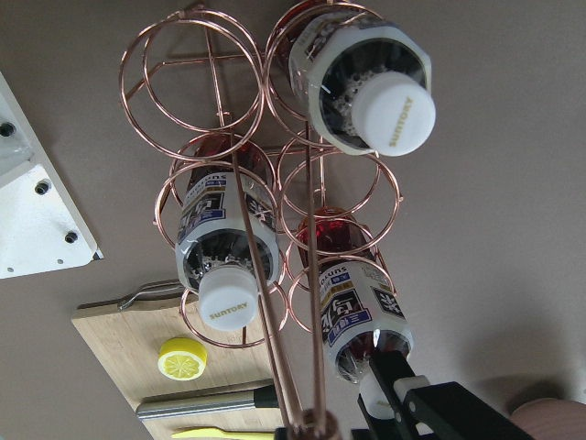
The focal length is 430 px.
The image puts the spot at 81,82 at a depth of 14.4 inches.
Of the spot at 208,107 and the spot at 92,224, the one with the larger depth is the spot at 92,224.
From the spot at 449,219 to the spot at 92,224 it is 14.9 inches.
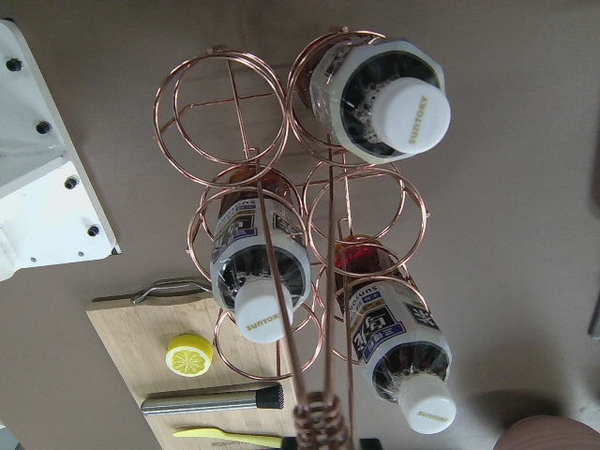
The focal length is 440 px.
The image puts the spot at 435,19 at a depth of 14.8 inches.
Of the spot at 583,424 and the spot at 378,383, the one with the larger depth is the spot at 583,424.
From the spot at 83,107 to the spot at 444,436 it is 27.4 inches.
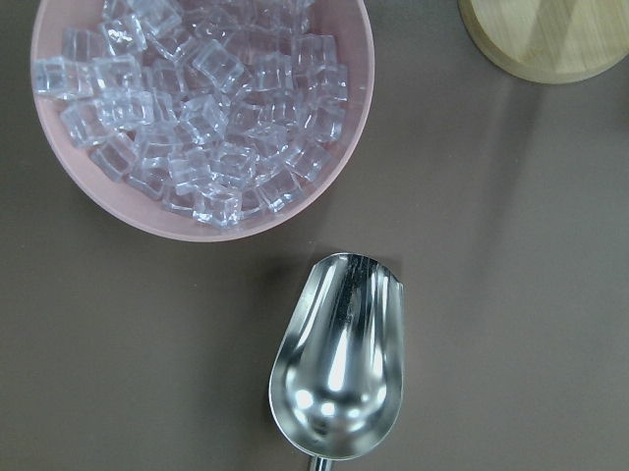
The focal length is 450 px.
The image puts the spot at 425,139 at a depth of 13.9 inches.
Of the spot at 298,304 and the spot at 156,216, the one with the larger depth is the spot at 298,304.
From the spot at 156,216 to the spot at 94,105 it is 3.0 inches.
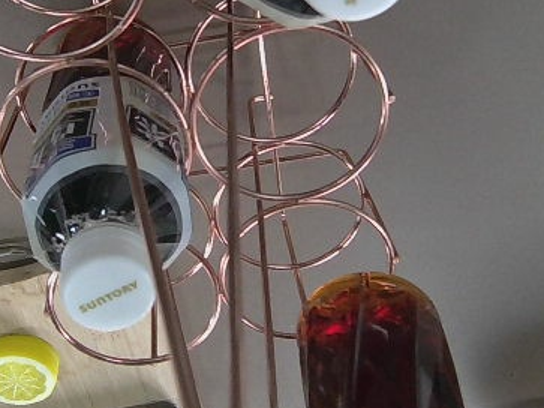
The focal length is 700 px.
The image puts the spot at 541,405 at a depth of 26.1 inches.
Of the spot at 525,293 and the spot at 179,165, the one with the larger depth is the spot at 525,293.
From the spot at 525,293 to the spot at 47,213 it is 16.9 inches.
